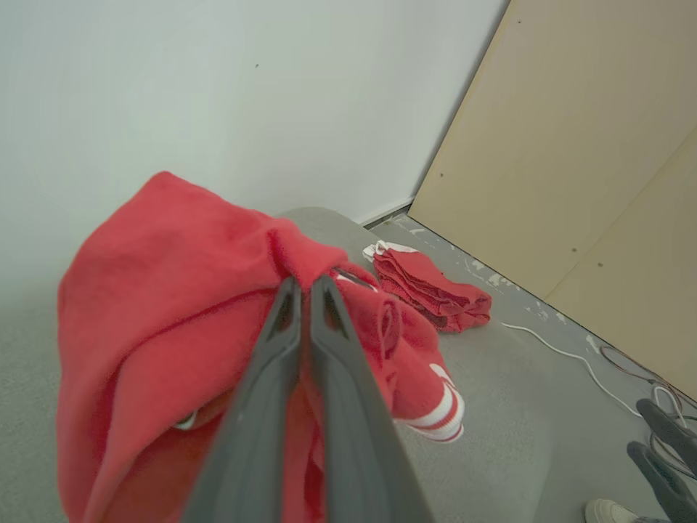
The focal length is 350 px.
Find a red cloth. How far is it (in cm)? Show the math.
Location: (454, 303)
Endpoints: (375, 256), (483, 324)
Span in pixels = √((483 − 375)² + (324 − 256)²) = 128 px
True span ≈ 17.9 cm
Depth = focal length × true span / span in pixels = 350 × 17.9 / 128 = 48.9 cm
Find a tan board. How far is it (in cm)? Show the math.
Location: (583, 107)
Endpoints: (496, 33), (659, 168)
Span in pixels = √((659 − 496)² + (168 − 33)²) = 212 px
True span ≈ 52.6 cm
Depth = focal length × true span / span in pixels = 350 × 52.6 / 212 = 86.8 cm
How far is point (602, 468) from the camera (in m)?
0.759
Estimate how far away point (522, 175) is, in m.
0.996
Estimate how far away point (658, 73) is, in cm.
73.0
